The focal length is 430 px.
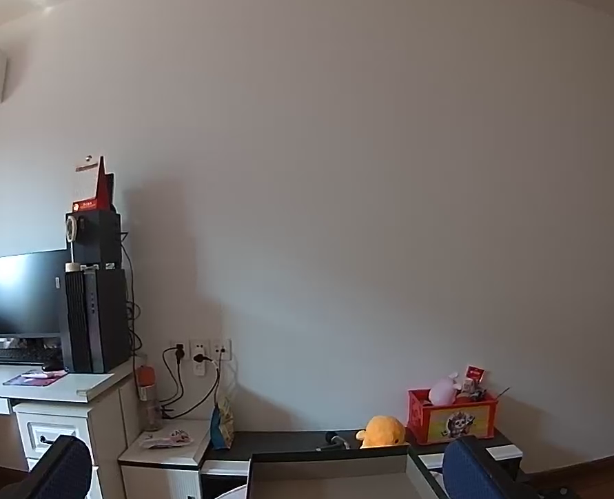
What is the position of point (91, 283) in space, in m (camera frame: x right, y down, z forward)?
(-0.725, 0.098, 1.301)

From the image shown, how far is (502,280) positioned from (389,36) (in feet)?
3.913

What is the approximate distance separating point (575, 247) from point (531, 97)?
739 millimetres

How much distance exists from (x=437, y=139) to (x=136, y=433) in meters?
1.719

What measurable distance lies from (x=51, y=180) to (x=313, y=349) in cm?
139.2

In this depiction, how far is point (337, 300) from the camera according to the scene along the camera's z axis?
1.671 meters

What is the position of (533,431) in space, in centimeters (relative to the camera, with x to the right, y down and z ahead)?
(109.5, 79.8, 166.1)

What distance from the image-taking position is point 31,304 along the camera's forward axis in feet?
4.810

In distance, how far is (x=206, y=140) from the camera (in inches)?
67.12

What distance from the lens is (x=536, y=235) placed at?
172.6 cm

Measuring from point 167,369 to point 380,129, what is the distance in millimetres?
1328

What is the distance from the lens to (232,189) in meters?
1.691

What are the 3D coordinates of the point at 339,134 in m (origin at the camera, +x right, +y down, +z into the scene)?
(0.139, -0.483, 1.726)

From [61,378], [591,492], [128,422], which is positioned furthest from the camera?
[591,492]

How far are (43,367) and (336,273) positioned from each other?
3.919 ft

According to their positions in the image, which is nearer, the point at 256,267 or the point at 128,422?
the point at 128,422

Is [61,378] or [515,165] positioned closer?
[61,378]

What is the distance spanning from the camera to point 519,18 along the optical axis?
1807 millimetres

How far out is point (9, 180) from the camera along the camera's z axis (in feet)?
5.470

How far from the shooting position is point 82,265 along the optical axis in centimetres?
133.6

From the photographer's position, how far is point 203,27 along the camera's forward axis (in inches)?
68.75

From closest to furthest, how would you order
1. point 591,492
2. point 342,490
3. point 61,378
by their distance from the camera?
point 342,490 < point 61,378 < point 591,492
